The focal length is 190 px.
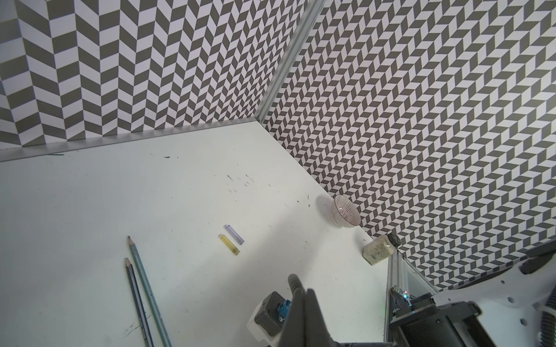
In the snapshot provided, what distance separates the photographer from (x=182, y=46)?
37.7 centimetres

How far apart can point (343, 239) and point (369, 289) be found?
0.481ft

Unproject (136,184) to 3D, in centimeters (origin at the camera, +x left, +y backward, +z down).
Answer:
(29.7, -36.4, -0.4)

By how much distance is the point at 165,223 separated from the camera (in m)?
0.350

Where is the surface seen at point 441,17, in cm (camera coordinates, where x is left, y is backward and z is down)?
(-36.9, -49.5, -40.6)

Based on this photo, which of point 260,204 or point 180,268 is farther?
point 260,204

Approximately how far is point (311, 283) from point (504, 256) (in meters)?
0.665

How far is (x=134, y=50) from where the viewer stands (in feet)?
1.050

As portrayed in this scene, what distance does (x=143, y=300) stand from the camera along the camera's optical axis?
0.271 meters

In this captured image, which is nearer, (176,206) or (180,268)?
(180,268)

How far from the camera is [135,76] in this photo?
34.7 cm

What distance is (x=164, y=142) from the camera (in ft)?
1.503

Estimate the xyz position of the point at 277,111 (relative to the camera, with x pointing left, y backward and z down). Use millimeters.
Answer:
(68, -776, -283)

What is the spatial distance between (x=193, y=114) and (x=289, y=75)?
14.62 inches

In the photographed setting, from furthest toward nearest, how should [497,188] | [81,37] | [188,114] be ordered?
[497,188] → [188,114] → [81,37]

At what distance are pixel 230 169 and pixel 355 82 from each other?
472 millimetres

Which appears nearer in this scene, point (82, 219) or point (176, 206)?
point (82, 219)

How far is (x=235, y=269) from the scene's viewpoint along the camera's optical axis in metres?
0.372

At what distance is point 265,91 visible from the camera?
73.2 centimetres

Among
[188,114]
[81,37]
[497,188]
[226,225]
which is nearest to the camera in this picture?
[81,37]

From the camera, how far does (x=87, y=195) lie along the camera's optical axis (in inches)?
12.23

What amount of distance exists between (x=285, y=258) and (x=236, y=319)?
15.8cm

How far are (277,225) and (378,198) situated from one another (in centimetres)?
43.4
